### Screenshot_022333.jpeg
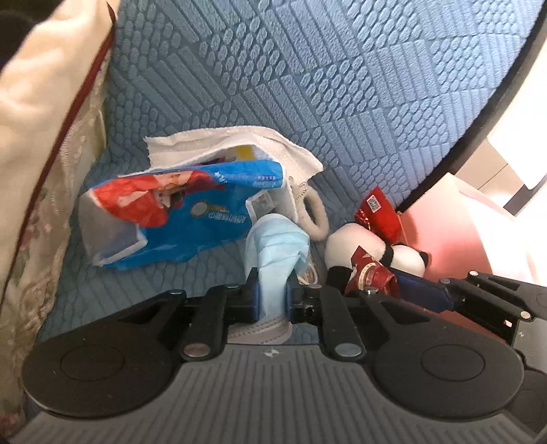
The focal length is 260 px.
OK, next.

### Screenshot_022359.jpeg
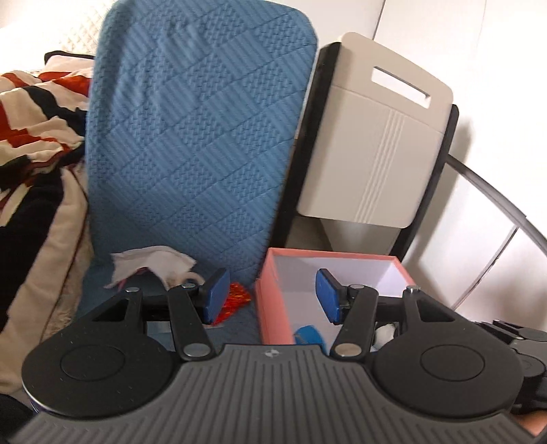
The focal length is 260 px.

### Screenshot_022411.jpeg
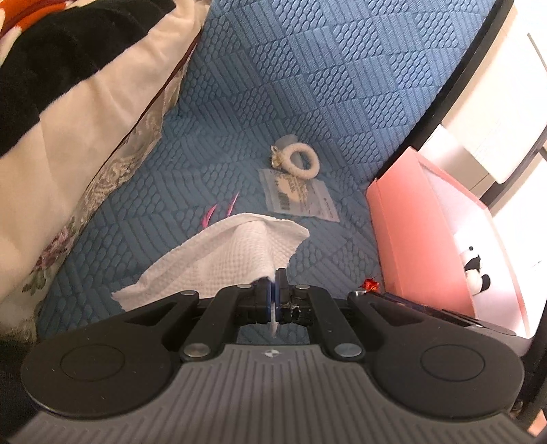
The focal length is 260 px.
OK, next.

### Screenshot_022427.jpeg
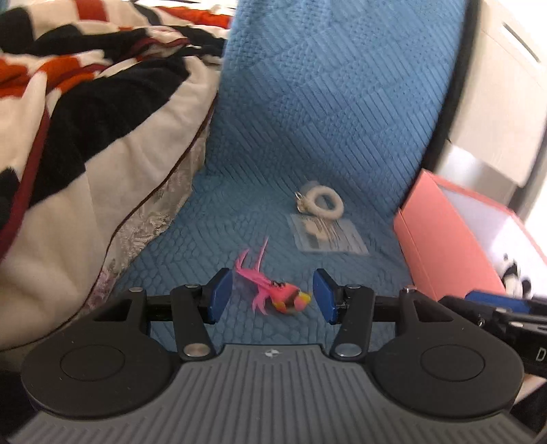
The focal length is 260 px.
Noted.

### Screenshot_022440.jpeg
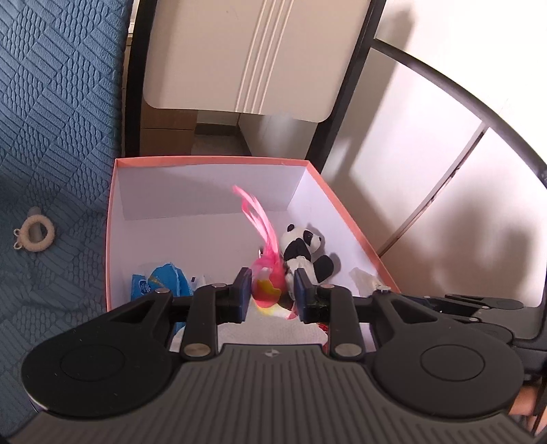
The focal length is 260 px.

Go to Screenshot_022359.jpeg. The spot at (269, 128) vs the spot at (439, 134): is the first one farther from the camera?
No
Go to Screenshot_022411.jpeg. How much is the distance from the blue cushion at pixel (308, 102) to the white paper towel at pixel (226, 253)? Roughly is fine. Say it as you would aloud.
Thirty centimetres
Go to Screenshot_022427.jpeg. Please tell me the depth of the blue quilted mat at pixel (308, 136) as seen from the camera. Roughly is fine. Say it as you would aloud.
Forty-one centimetres
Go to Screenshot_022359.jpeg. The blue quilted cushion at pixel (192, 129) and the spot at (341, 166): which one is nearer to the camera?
The blue quilted cushion at pixel (192, 129)
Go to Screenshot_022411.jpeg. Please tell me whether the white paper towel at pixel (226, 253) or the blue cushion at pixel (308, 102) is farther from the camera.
The blue cushion
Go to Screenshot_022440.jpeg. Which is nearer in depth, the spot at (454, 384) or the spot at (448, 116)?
The spot at (454, 384)
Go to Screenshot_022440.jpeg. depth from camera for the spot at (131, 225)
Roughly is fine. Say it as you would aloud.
Thirty-six centimetres
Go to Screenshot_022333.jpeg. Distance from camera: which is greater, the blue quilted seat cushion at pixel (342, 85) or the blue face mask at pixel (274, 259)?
The blue quilted seat cushion
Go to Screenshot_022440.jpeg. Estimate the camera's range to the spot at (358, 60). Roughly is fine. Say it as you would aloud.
Thirty-five centimetres
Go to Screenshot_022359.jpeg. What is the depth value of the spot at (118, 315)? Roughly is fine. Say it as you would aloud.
Eight centimetres
